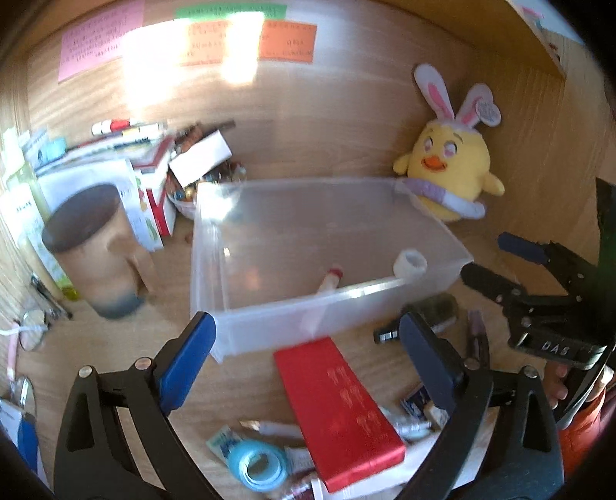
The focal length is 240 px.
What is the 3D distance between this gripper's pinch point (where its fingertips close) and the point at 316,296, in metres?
0.022

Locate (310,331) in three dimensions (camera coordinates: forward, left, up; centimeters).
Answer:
(18.5, -0.2, -6.8)

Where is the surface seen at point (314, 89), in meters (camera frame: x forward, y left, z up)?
(0.289, -0.010, 0.232)

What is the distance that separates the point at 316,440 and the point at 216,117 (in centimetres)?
36.9

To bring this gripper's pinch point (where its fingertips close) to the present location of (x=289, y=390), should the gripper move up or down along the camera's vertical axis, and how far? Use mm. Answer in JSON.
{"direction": "down", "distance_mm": 71}

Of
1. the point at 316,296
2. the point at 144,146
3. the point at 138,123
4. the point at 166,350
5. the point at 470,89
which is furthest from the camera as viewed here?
the point at 470,89

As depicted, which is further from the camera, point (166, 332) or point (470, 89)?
point (470, 89)

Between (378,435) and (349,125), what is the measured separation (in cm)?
39.8

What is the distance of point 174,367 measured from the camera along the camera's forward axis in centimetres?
6.5

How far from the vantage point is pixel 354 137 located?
1.198 feet

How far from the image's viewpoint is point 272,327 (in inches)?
6.16

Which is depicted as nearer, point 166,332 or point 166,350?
point 166,350

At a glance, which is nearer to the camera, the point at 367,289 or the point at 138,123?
the point at 367,289

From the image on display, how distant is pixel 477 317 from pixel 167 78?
49.0 cm

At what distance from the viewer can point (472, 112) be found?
0.931 feet

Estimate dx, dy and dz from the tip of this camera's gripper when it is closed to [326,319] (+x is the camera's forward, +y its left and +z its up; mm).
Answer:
(45, -15, -19)

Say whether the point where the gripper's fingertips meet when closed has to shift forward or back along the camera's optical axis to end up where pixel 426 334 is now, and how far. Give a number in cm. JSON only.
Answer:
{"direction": "back", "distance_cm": 4.9}

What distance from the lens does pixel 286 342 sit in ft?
0.629

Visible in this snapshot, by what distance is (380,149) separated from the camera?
39.5cm

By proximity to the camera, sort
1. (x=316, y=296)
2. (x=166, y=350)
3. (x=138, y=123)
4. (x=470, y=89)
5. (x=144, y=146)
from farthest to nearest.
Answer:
(x=470, y=89) > (x=138, y=123) > (x=144, y=146) > (x=316, y=296) > (x=166, y=350)

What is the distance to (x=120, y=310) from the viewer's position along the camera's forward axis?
172 mm

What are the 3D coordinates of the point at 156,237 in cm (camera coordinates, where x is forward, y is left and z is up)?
(25.1, 18.8, 1.3)

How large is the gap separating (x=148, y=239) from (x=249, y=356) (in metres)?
0.181

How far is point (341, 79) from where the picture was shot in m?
0.286

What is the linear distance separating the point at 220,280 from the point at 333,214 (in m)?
0.168

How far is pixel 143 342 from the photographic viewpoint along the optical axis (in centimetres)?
17.2

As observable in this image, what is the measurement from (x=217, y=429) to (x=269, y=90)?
0.387m
